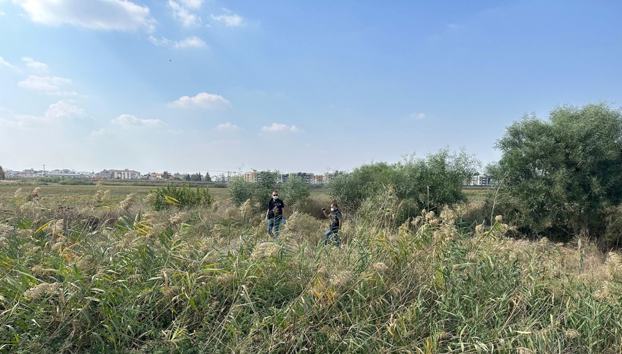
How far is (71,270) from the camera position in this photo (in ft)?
10.4

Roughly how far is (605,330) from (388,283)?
7.79ft

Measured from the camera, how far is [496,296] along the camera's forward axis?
3.78 m

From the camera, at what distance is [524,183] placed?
43.9 ft

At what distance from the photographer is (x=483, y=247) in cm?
458

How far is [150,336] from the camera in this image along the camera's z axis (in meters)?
3.21

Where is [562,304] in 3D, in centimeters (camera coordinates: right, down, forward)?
(301, 152, 388)

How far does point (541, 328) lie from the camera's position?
3.45 metres

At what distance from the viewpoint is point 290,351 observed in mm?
3146

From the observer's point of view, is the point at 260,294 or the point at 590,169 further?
the point at 590,169

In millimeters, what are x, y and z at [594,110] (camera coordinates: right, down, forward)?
(11429, -2682, 13055)

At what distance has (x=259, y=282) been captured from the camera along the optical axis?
3680 mm

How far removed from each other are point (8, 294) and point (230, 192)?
15.5m

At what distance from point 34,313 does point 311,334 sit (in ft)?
8.27

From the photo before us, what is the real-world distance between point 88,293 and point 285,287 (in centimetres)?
196

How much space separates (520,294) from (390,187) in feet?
6.60

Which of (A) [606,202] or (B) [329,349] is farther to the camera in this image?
(A) [606,202]

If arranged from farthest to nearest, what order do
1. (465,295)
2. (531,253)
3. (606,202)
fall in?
(606,202) → (531,253) → (465,295)

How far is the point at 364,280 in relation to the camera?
3686 mm

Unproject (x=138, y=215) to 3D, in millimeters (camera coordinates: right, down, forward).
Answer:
(-2210, 495, 4156)

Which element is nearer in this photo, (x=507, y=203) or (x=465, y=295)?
(x=465, y=295)

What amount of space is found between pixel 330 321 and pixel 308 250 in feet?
4.27

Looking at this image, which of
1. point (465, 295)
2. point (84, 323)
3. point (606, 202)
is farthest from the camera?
point (606, 202)
